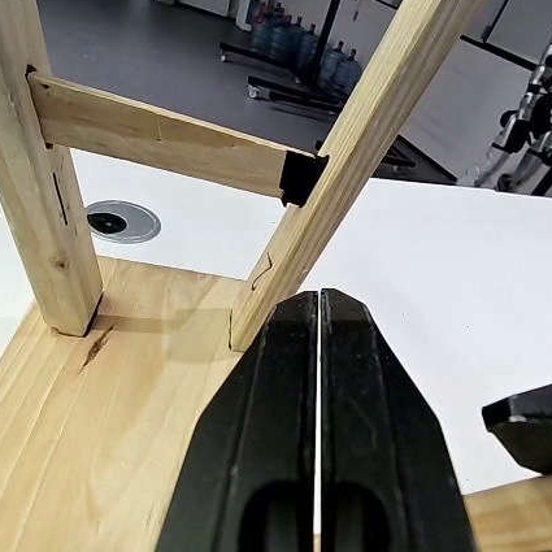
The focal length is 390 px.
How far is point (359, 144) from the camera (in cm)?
17.0
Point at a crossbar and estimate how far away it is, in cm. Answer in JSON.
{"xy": [160, 134], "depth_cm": 16.2}
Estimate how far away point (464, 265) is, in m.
0.478
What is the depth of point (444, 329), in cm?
36.5
